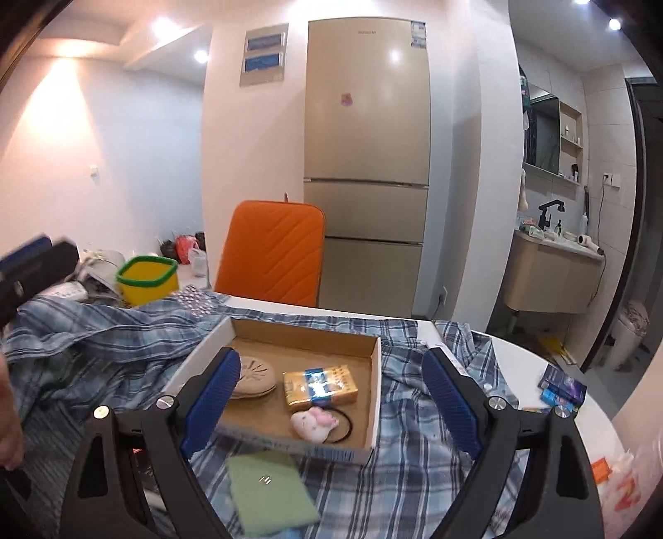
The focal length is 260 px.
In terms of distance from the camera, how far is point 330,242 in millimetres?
1097

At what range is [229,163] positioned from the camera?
1521 mm

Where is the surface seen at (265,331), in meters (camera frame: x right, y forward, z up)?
(-0.104, 0.385, -0.081)

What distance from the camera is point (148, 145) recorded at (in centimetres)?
201.4

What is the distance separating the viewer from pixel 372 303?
1.183 metres

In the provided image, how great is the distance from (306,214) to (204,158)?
140.8 cm

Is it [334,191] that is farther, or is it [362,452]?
[334,191]

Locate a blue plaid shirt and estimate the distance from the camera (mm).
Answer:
(414,448), 220 mm

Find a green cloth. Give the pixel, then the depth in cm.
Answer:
(269,485), 17.9 cm

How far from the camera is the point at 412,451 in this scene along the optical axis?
218mm

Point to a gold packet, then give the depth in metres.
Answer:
(319,388), 0.290 metres

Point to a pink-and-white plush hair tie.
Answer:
(313, 423)

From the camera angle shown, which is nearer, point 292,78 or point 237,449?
point 237,449

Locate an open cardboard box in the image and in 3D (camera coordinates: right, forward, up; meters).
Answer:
(375,373), at (0.056, 0.308, -0.120)

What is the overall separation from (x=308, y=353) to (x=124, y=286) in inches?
15.73

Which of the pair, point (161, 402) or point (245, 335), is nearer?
point (161, 402)

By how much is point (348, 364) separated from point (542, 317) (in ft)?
6.789

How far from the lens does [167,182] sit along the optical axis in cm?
244.0

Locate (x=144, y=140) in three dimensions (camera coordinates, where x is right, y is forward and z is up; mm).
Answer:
(-2077, 1934, 1549)

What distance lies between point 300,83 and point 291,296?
1.393m

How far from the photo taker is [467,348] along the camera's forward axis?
0.372 metres

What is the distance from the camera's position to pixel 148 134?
6.397ft
